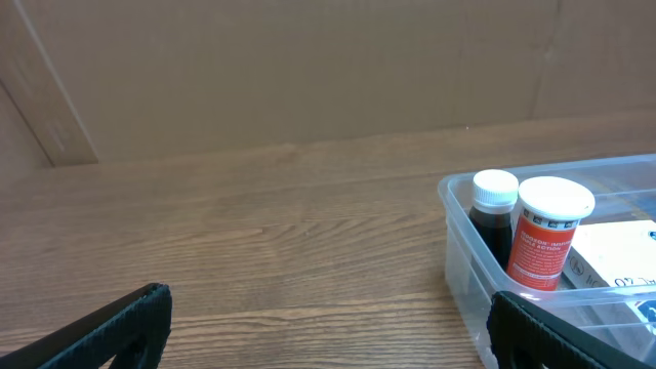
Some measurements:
Q: Is the target, the dark bottle, left or right of where the fingers are?
A: Right.
Q: Which way should the end effector shift to line up with the container at (x=618, y=178), left or right?
A: Pretty sure it's right.
Q: how much further does the gripper need to advance to be level with the dark bottle
A: 136 mm ahead.
Q: How far back from the lens is the container at (x=618, y=178)?
A: Estimated at 275 mm.
